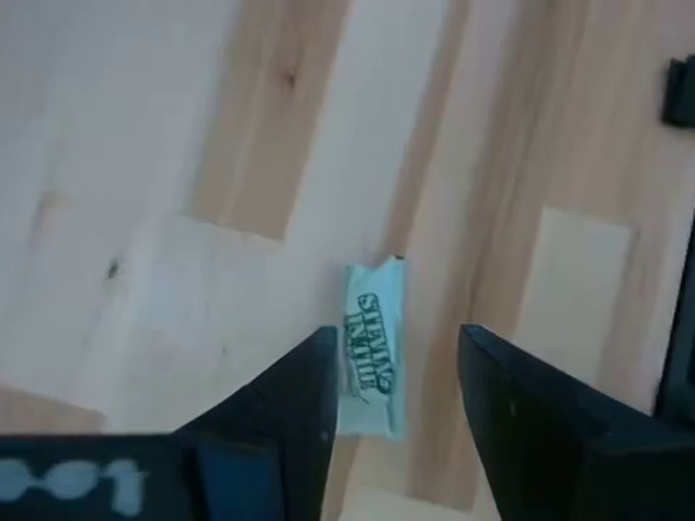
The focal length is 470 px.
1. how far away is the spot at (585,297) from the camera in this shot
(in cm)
16.6 cm
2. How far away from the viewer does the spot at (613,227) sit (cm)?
16.8 cm
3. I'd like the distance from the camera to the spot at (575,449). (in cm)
5.9 cm
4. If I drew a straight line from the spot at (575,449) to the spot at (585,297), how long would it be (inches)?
4.8 in
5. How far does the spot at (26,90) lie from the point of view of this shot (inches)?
7.0 in
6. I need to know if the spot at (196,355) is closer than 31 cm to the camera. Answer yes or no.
yes
